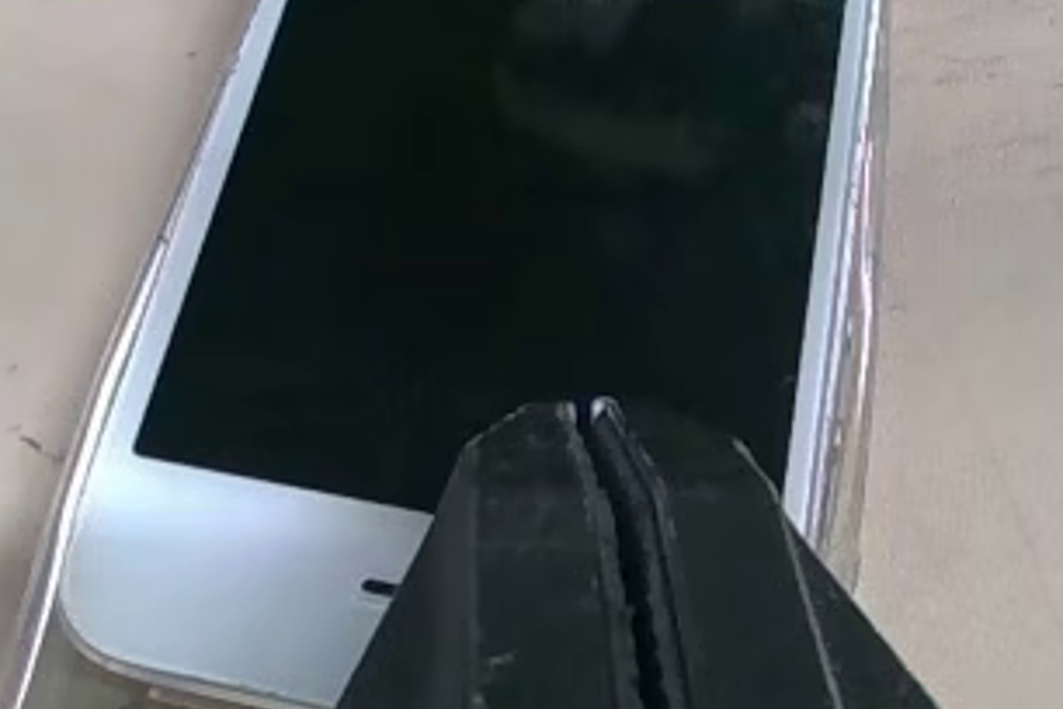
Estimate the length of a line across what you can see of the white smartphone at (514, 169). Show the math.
True size ≈ 5.6 cm
Endpoints: (210, 123), (852, 220)
Size in the image = √((852 - 210)² + (220 - 123)²) = 649 px
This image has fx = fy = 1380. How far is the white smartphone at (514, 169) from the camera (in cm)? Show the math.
Depth = focal length × true size / size in the image = 1380 × 5.6 / 649 = 11.9 cm
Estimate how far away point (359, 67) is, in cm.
12.1
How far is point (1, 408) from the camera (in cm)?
11.0
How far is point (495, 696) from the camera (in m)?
0.06
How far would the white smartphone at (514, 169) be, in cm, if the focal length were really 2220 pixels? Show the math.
Depth = focal length × true size / size in the image = 2220 × 5.6 / 649 = 19.2 cm
